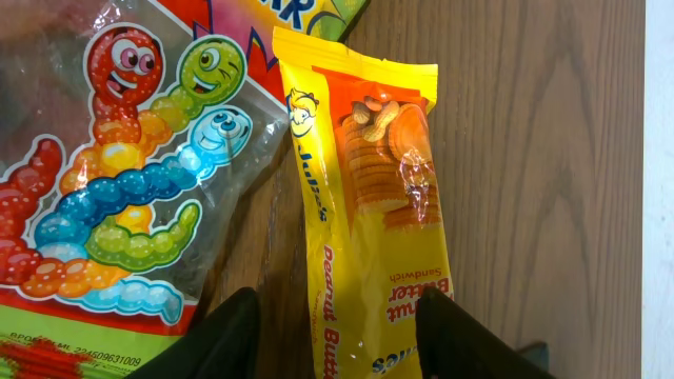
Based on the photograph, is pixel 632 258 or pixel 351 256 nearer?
pixel 351 256

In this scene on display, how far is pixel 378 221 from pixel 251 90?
5.3 centimetres

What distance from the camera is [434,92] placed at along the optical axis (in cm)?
12.6

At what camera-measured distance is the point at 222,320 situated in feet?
0.241

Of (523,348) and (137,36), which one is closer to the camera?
(137,36)

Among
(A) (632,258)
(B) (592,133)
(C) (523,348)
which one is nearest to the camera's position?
(C) (523,348)

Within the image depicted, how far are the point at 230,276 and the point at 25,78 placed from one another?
7.1cm

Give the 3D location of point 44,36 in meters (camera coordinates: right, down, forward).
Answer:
(-0.062, -0.033, 0.073)

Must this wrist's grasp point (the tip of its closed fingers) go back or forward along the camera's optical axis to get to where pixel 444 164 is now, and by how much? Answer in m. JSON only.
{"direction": "forward", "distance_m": 0.059}

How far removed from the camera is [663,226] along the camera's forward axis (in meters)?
0.248

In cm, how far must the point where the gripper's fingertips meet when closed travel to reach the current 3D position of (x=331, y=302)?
0.4

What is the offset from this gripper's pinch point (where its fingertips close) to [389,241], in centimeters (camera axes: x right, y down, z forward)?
(1.7, -1.9, 0.7)

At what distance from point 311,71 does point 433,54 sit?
77 millimetres

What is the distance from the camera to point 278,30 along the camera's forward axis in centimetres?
9.8

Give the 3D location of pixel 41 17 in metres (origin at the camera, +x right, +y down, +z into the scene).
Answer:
(-0.062, -0.036, 0.072)

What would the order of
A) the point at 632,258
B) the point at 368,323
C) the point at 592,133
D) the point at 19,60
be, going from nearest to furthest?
the point at 19,60 < the point at 368,323 < the point at 592,133 < the point at 632,258

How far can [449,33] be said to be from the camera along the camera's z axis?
6.08 inches

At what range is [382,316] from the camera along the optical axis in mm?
100

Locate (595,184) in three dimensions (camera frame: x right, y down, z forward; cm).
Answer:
(16.2, -0.2, 21.0)

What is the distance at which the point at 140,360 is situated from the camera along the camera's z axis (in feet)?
0.286

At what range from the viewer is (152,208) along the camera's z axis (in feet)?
0.279

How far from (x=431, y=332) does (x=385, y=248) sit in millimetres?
28

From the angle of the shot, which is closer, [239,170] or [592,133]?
[239,170]

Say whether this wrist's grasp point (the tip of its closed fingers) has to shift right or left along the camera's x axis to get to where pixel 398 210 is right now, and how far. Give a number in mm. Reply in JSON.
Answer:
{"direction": "right", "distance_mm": 20}

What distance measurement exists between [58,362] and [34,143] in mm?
51

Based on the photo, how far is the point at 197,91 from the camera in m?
0.092

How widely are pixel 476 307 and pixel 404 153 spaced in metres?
0.101
